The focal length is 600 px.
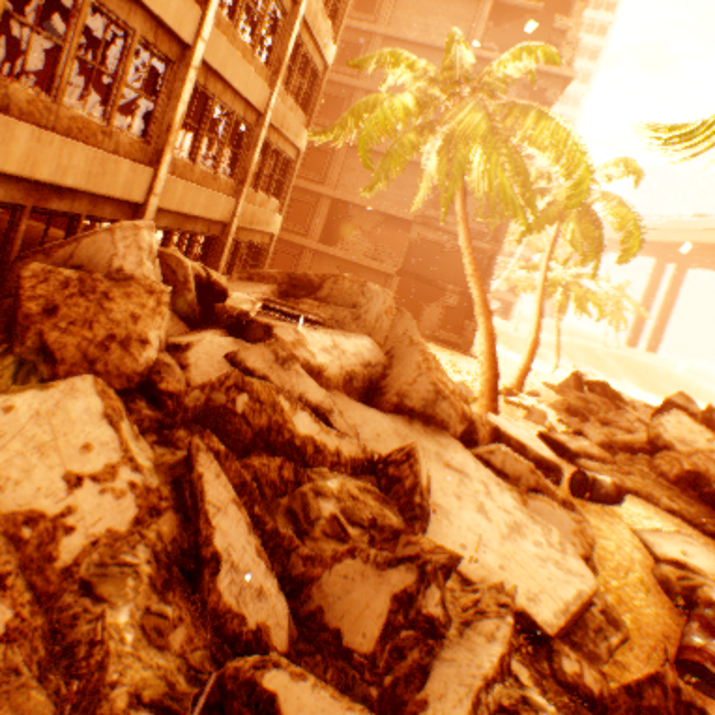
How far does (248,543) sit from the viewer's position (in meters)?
4.69

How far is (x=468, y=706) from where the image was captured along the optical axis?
398 centimetres

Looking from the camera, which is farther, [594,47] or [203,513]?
[594,47]

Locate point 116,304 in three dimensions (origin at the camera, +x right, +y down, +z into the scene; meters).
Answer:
(-2.97, -0.67, 7.02)

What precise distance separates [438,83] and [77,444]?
15801 millimetres

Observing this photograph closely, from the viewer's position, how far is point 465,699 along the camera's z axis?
4042 millimetres

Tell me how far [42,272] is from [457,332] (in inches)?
1437

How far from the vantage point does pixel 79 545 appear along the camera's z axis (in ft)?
13.9

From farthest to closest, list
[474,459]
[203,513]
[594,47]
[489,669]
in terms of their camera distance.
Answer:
[594,47], [474,459], [203,513], [489,669]

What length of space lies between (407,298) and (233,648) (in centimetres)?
3969

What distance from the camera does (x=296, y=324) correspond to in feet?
33.3

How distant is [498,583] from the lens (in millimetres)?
6978

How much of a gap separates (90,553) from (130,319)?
11.2 feet

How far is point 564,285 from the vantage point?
43.2 metres

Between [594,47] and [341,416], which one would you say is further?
[594,47]

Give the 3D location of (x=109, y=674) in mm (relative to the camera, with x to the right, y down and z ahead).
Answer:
(-1448, 1786, 3608)

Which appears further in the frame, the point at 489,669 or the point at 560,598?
the point at 560,598

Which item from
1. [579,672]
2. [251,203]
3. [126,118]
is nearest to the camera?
[579,672]

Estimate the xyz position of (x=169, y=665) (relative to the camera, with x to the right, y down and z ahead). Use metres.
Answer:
(-1.19, 1.85, 3.91)

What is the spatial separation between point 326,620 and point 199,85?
1017cm

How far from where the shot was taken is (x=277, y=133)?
16876 millimetres

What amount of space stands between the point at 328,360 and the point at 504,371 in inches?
984

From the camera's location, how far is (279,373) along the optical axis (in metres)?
8.07
